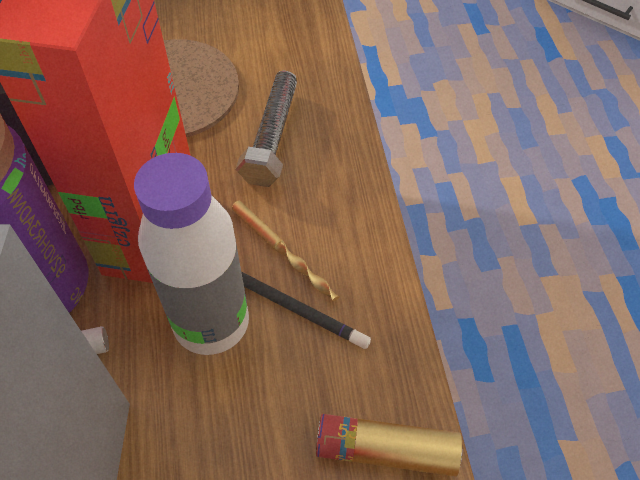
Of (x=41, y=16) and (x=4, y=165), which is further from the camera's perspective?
(x=4, y=165)

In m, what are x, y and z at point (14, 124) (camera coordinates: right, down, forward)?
(-0.171, -0.065, 0.385)

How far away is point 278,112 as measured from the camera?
1.482ft

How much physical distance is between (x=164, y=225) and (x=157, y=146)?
0.281 ft

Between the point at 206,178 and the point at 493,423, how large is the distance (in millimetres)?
823

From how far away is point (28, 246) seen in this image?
12.91 inches

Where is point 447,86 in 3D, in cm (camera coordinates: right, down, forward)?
(25.2, -30.3, 135.7)

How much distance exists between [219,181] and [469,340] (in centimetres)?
71.4

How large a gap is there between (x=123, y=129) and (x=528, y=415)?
0.852 meters

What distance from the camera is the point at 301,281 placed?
1.325ft

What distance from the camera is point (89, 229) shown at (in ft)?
1.185

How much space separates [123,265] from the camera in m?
0.389

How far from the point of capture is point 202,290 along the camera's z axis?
1.045 feet

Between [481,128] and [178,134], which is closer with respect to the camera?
[178,134]

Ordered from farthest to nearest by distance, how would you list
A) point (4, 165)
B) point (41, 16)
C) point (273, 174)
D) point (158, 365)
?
point (273, 174), point (158, 365), point (4, 165), point (41, 16)

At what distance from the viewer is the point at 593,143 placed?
1.280 m

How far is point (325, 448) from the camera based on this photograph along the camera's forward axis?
33.4 centimetres
